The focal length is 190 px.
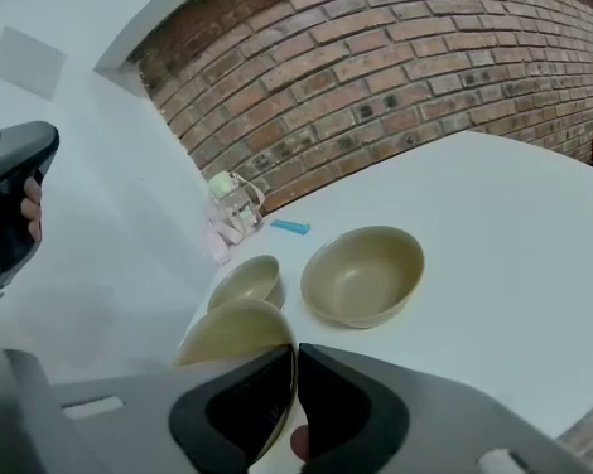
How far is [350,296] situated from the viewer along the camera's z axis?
196 millimetres

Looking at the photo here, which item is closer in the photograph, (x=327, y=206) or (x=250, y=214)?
(x=327, y=206)

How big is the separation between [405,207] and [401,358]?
0.24 metres

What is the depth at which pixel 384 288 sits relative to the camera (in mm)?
181

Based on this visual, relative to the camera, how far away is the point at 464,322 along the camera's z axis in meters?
0.12

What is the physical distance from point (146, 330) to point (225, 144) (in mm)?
507

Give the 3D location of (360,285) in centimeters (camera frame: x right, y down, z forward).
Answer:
(7.1, 5.3, 20.0)

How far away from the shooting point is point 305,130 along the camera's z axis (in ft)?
1.61

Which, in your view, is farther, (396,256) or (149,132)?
(149,132)

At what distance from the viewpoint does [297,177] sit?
1.834ft

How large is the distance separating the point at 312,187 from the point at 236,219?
9.62 inches

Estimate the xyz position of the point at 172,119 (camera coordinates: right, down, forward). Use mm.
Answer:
(-373, -362, 472)

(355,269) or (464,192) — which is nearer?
(355,269)

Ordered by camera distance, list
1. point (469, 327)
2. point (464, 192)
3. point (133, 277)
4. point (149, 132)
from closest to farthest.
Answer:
1. point (469, 327)
2. point (464, 192)
3. point (133, 277)
4. point (149, 132)

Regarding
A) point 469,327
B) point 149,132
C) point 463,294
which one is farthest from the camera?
point 149,132

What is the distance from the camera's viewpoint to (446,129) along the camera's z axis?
451mm

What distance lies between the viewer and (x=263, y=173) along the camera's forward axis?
0.56 metres

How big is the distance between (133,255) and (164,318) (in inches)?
5.42

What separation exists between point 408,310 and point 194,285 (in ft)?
1.38

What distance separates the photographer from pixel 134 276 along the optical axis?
28.9cm

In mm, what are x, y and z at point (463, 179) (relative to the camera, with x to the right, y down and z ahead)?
(290, -105, 264)

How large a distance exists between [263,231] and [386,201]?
0.32 metres

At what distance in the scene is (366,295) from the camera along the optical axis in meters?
0.19
